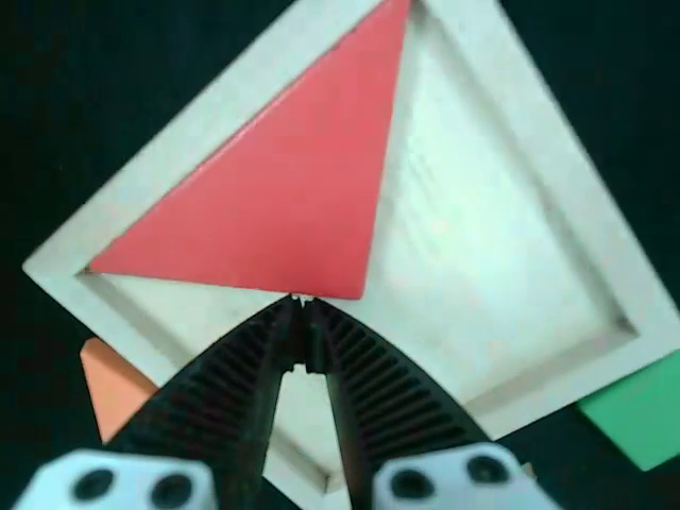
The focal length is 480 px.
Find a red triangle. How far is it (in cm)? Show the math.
Pixel: (286, 181)
Edge pixels: (241, 127), (366, 267)
Size in the image = √((366 − 241)² + (267 − 127)²) = 188 px
True size ≈ 4.4 cm
Depth = focal length × true size / size in the image = 480 × 4.4 / 188 = 11.2 cm
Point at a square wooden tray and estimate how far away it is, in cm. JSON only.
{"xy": [531, 138], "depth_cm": 10.7}
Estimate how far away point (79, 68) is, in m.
0.113
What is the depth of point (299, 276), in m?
0.121
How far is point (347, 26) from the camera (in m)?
0.097
